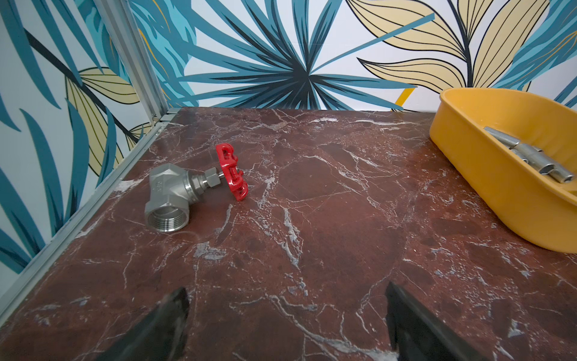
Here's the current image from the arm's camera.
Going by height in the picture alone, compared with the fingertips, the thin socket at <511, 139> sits higher.
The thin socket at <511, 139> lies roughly 42.2 centimetres from the fingertips.
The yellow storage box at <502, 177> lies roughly 26.8 centimetres from the fingertips.
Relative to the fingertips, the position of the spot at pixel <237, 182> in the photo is higher.
